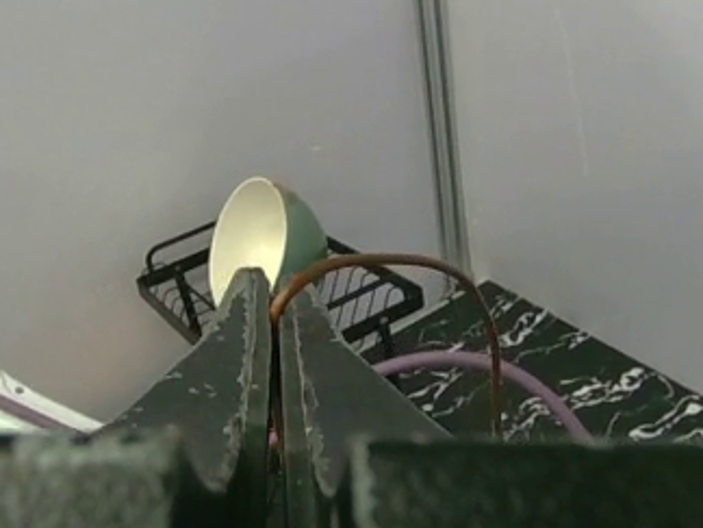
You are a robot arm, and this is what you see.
### Give the depth of pixel (680, 64) relative to the camera. (in cm) Leave out the unit.
83.0

### More than 40 cm between the camera and pixel (98, 205)? Yes or no?
yes

### Say whether pixel (254, 107) is located less than 60 cm from the camera that shot this. Yes or no?
no

### How much deeper does pixel (578, 298) sit in the image than pixel (155, 181) (cm)? Leave out the unit.
16.4

### Camera distance of pixel (476, 44) (cm)? Leave out the unit.
105.0

